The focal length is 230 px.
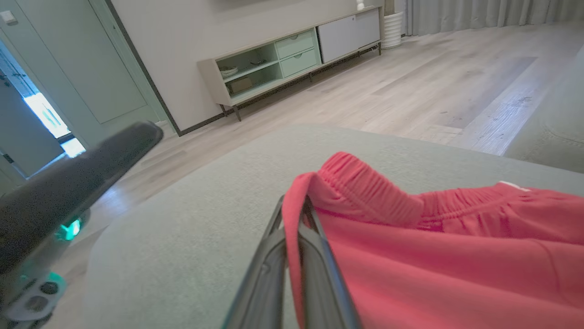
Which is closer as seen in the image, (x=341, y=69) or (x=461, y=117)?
(x=461, y=117)

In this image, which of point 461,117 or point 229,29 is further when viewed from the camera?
point 229,29

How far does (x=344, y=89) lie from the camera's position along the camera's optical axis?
1851 millimetres

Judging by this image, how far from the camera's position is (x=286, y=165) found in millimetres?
351

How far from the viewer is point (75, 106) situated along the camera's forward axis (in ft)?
6.75

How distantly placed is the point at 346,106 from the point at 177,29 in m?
1.42

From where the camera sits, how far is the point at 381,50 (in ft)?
8.37

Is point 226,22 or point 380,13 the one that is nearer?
point 226,22

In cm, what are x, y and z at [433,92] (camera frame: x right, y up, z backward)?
(86.2, 55.1, -136.0)

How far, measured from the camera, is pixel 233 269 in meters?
0.21

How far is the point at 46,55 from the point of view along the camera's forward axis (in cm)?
179.3

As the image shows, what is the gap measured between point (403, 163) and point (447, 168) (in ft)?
0.16

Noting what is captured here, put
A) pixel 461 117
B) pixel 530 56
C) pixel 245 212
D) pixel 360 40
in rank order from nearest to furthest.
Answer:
pixel 245 212 < pixel 461 117 < pixel 530 56 < pixel 360 40

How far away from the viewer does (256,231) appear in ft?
0.80

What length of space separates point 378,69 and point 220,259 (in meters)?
2.36

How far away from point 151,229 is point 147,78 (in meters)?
1.86

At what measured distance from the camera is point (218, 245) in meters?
0.25

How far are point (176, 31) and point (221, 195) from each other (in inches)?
77.64

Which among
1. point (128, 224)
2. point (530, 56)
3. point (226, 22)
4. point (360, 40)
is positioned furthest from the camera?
point (360, 40)

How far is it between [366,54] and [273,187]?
3121mm

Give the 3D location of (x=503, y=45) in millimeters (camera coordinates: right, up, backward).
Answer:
(1769, 1147, -1784)

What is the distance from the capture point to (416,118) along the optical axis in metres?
1.15

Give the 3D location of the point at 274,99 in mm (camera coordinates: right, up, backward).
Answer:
(-173, 794, -2148)
